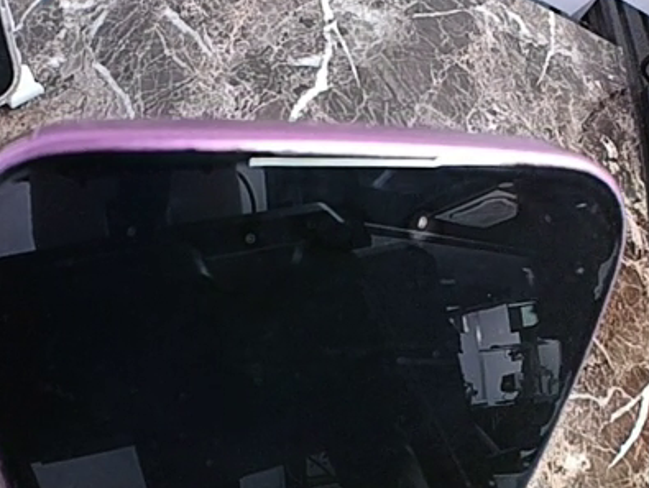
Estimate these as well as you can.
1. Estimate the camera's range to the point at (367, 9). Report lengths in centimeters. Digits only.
31.6
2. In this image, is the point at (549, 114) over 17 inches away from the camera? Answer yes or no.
No.
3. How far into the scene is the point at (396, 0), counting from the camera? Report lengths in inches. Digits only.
12.9
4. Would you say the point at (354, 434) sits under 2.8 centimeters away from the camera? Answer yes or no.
No.
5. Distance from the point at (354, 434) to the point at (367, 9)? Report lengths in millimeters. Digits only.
302
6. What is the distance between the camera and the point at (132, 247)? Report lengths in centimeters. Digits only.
4.5
